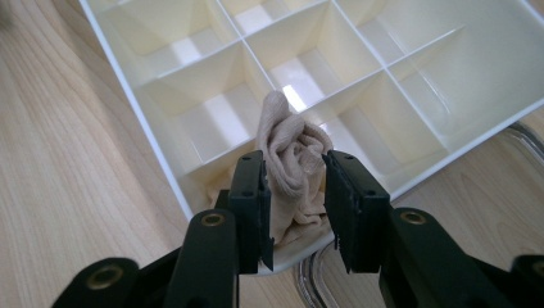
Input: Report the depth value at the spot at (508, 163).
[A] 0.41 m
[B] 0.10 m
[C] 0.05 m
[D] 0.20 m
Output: [D]
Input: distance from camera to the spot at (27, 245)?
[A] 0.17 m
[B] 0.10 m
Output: [A]
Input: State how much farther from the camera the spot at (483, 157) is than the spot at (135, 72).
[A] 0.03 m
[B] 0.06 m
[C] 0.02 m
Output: [A]
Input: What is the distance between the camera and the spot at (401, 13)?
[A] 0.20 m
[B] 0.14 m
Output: [A]
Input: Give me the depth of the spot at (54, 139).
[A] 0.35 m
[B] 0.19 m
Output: [B]
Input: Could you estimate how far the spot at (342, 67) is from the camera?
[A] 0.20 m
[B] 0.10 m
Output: [A]
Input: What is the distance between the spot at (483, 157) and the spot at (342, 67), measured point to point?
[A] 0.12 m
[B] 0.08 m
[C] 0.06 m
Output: [A]
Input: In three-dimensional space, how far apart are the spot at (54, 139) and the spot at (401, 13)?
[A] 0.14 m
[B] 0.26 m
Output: [B]
